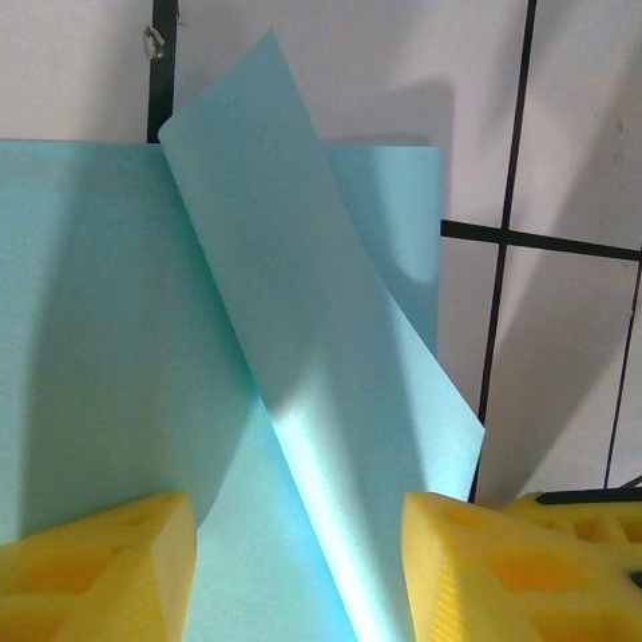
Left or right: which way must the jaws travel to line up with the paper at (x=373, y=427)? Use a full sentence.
Horizontally, the paper at (x=373, y=427) is offset from the gripper to the right.
